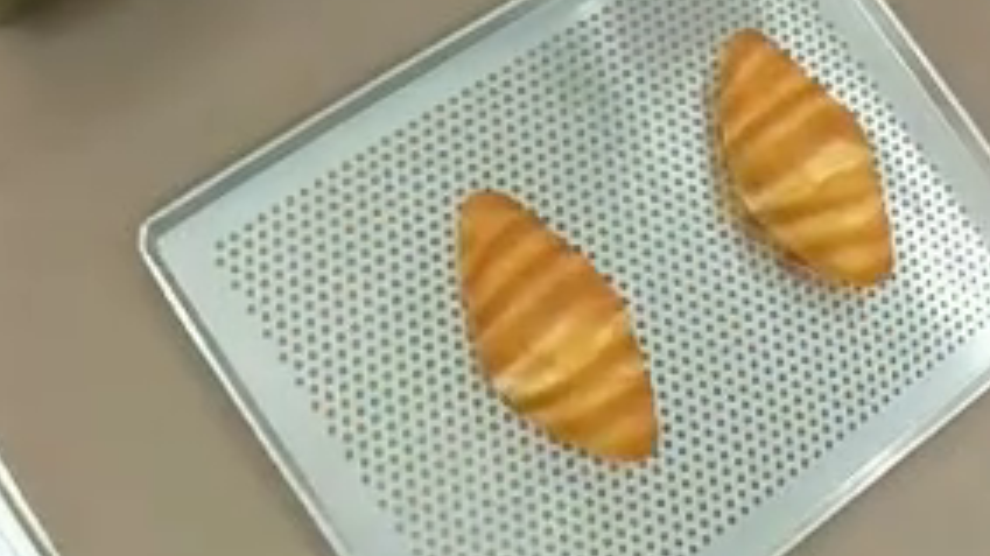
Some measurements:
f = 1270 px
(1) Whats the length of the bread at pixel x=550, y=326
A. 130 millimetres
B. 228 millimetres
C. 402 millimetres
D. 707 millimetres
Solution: A
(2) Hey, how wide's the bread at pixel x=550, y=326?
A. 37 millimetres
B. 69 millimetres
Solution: B
